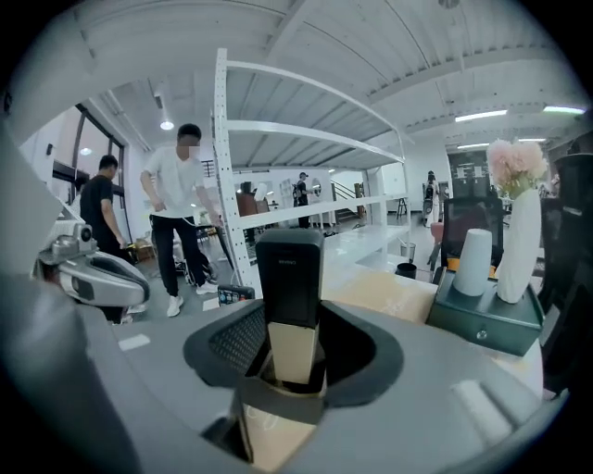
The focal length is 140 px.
I'd like to know the distance between the spot at pixel (x=224, y=169) and the remote control at (x=289, y=278). Somewhere around 0.553 m.
Could you tell me how far apart the spot at pixel (x=336, y=130) and the spot at pixel (x=369, y=280) really are? That's roughly 1.688 m.
So how far is the spot at pixel (x=303, y=336) from the spot at pixel (x=316, y=239)? I'd say 0.087 m.
Tell me how far into the scene the remote control at (x=289, y=278) sits, measured from the camera. It's about 0.097 m away.
Give me the depth of the spot at pixel (x=207, y=159). Looks like 4.936 m.
